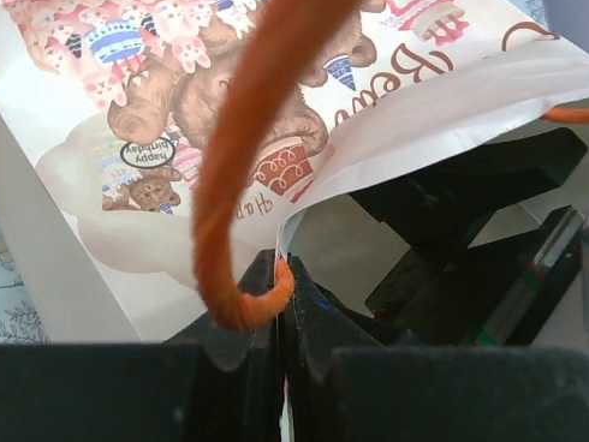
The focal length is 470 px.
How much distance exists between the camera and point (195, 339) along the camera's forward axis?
0.081 meters

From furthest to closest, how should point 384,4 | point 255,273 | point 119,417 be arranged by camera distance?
1. point 384,4
2. point 255,273
3. point 119,417

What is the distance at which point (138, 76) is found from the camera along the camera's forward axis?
0.540ft

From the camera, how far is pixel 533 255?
14.3cm

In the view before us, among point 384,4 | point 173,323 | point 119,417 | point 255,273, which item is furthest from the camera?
point 384,4

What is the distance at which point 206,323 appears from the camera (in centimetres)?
8.9

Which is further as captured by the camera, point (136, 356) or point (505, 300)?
point (505, 300)

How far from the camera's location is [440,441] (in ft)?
0.099

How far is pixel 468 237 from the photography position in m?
0.183

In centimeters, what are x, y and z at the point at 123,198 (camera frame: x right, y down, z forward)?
(-5.6, -0.7, 15.2)

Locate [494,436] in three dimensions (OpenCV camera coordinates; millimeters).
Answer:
(13, 14, 30)

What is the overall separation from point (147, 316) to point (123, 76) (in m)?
0.084

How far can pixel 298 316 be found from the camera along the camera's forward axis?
9.4cm

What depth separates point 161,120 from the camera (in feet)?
0.531

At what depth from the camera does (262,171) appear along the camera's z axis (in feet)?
0.521

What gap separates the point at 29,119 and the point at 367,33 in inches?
4.89

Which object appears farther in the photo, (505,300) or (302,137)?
(302,137)

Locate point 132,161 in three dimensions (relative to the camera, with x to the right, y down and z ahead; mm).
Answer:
(-54, -20, 156)

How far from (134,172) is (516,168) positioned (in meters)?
0.125

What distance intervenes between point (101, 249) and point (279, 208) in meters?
0.058

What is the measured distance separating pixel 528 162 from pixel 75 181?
14.6 cm

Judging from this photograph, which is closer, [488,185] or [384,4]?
[488,185]

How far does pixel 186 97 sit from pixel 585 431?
0.158 m
